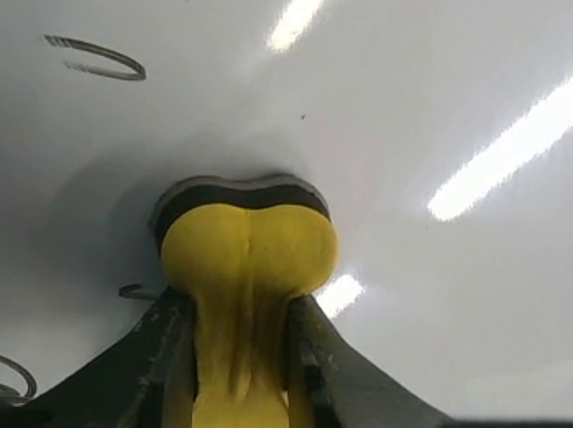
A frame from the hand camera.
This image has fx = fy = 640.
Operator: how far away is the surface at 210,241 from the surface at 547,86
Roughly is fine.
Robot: ~0.08 m
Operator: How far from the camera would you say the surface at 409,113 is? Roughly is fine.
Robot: ~0.14 m
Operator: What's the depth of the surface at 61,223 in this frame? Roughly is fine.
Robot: ~0.13 m
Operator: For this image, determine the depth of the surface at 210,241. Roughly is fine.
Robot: ~0.12 m
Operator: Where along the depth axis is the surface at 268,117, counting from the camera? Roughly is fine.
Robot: ~0.13 m
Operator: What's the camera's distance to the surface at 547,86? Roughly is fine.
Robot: ~0.15 m
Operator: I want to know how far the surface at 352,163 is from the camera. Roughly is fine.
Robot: ~0.14 m
